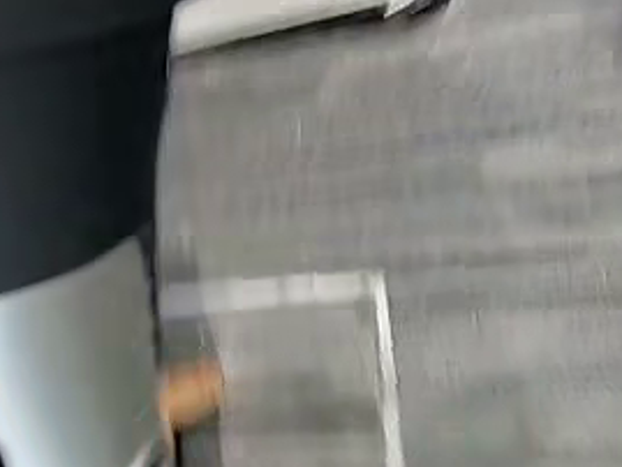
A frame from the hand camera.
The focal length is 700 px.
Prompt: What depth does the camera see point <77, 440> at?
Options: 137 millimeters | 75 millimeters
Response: 75 millimeters

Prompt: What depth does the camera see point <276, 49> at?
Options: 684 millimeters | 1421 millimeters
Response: 684 millimeters

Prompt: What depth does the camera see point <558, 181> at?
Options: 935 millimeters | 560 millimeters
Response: 560 millimeters

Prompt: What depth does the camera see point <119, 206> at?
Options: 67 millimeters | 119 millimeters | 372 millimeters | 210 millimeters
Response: 67 millimeters

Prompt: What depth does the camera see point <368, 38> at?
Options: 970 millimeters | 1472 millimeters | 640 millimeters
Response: 640 millimeters

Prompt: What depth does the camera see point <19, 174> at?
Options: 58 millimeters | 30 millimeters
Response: 58 millimeters

